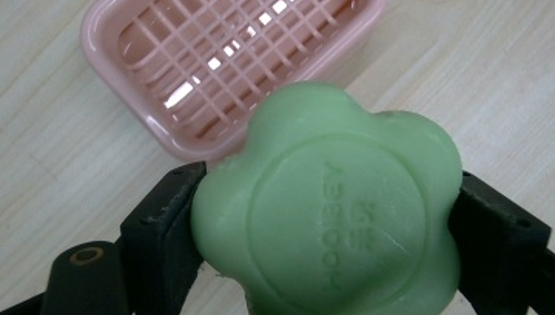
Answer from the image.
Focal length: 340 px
Camera-to-spot at pixel (433, 206) range? A rough figure will do. Spell it out.
Answer:
Seventy-three millimetres
Quick check: how far is the spot at pixel (130, 196) from the table near (515, 77)? A rough figure will do. Spell it out.
Answer:
Two hundred thirteen millimetres
Could you check if the spot at pixel (355, 294) is closer to the camera than 100 millimetres?
Answer:
Yes
The spot at pixel (366, 122) or the table near (515, 77), which one's closer?
Answer:
The spot at pixel (366, 122)
Between the spot at pixel (199, 206) and the spot at pixel (130, 196), which is at greater depth?
Answer:
The spot at pixel (130, 196)
